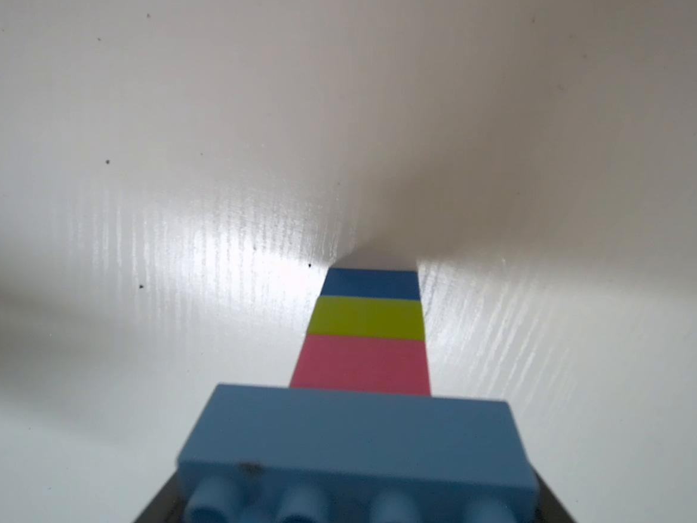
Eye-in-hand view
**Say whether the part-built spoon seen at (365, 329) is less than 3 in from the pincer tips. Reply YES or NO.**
YES

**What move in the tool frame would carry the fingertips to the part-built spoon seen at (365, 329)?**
0.2 in to the right, 0.9 in up and 0.9 in forward

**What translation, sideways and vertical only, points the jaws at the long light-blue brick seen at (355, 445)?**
0.1 in to the right and 1.3 in up

